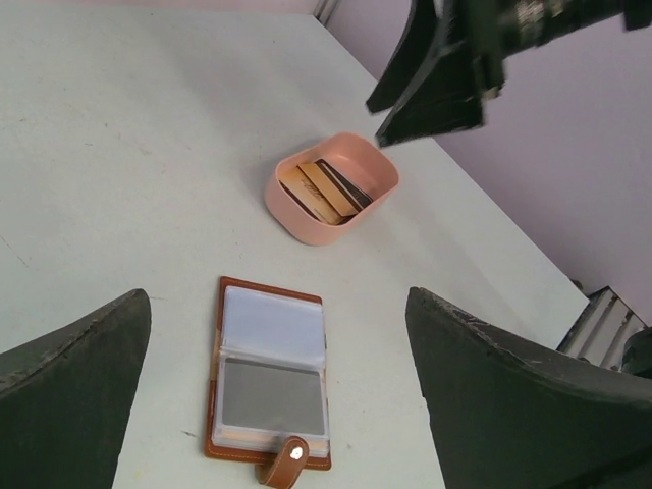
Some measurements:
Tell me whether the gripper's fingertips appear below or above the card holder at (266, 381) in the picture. above
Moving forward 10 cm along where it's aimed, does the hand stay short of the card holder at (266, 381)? no
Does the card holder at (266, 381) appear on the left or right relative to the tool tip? left
